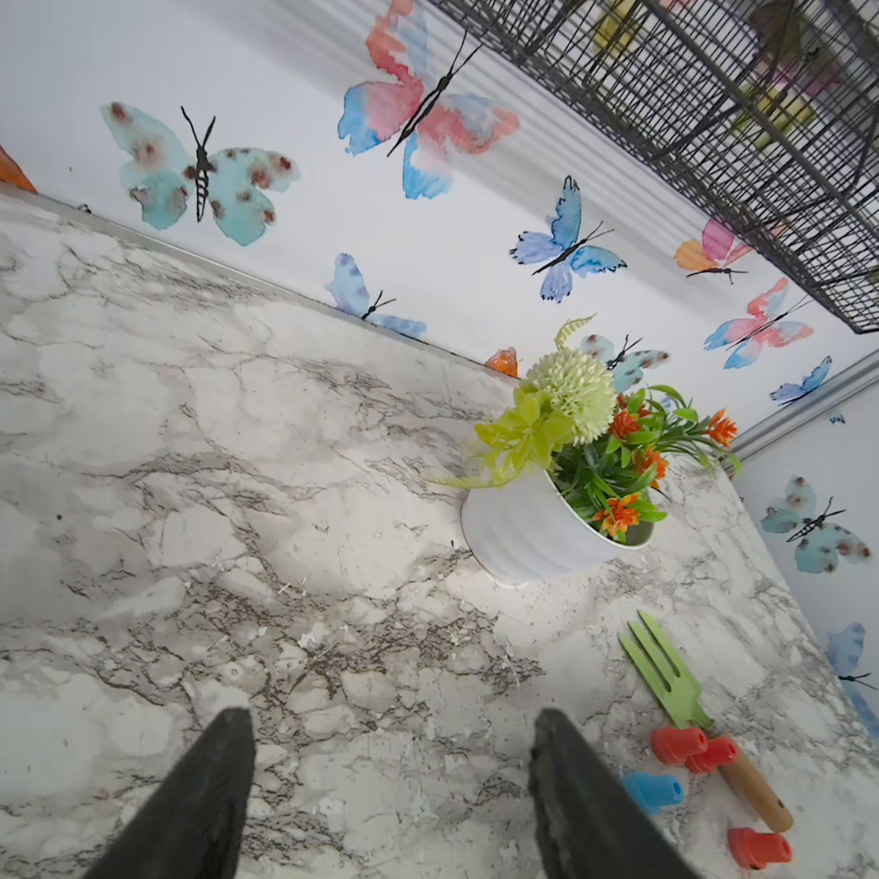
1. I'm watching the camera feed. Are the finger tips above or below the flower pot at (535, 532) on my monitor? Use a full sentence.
In the picture, the finger tips are below the flower pot at (535, 532).
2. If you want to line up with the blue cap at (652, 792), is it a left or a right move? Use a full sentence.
Relative to the end effector, the blue cap at (652, 792) falls on the right.
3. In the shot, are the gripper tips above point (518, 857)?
Yes.
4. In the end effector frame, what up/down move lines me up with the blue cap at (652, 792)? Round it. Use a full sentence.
Relative to where the jaws point in the wrist view, the blue cap at (652, 792) is 29 centimetres down.
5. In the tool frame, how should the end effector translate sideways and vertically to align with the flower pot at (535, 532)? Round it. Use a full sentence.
The sideways and vertical offset from the gripper's axis to the flower pot at (535, 532) is 11 centimetres to the right and 13 centimetres down.
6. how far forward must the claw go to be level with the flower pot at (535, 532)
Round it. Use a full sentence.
Only counting the approach direction, the flower pot at (535, 532) is forward of the fingertip plane by 24 centimetres.
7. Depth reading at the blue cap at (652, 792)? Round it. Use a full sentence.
The blue cap at (652, 792) appears at a camera distance of 37 centimetres.
